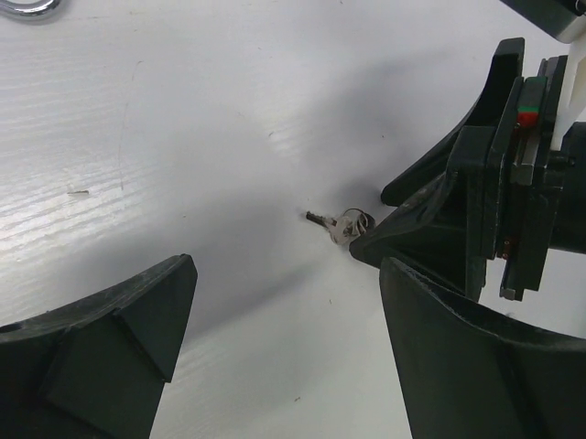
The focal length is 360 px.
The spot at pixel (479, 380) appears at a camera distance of 6.6 cm.
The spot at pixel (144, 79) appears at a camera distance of 18.8 cm.
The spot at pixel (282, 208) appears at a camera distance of 22.2 cm.
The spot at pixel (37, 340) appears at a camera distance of 6.1 cm.
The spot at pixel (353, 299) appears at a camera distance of 24.3 cm.
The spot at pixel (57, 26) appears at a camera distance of 17.1 cm.
